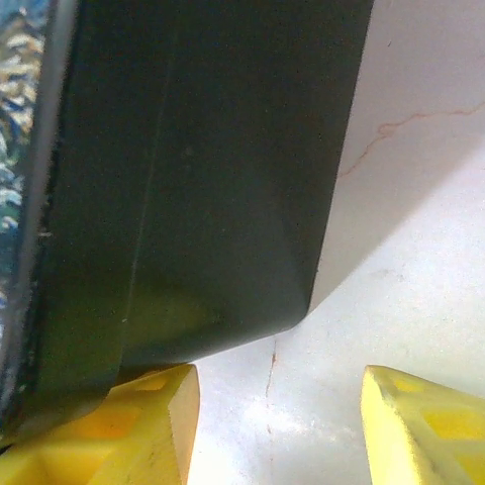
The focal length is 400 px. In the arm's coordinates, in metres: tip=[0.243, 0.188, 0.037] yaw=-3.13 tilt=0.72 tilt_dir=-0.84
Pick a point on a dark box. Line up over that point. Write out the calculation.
Dark box: at (206, 171)
Going straight down, the gripper lands at: (324, 361)
Error right in the image ≈ 0.003 m
Error up in the image ≈ 0.044 m
Image right, in the arm's axes = (cos(yaw), sin(yaw)) = (cos(-3.13), sin(-3.13)) = (-1.000, -0.012)
Image up, in the arm's axes = (-sin(yaw), cos(yaw)) = (0.012, -1.000)
Move = error right × image right + error up × image up = 0.003 × (-1.000, -0.012) + 0.044 × (0.012, -1.000) = (-0.002, -0.044) m
New position = tip + move = (0.243, 0.188) + (-0.002, -0.044) = (0.241, 0.144) m
Length of the move = √((-0.002)² + (-0.044)²) = 0.044 m
Already lined up (within 0.02 m)? 0.044 ≥ 0.02, so no
